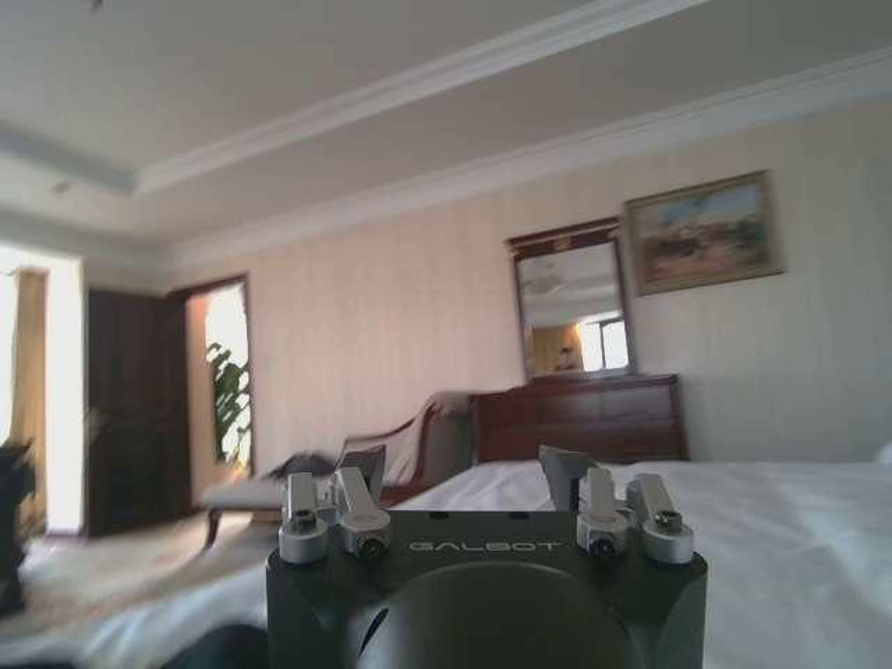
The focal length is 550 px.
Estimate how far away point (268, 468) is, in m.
4.42
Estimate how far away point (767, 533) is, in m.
0.69
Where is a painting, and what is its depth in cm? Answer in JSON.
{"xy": [700, 232], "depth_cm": 326.9}
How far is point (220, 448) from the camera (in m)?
5.18
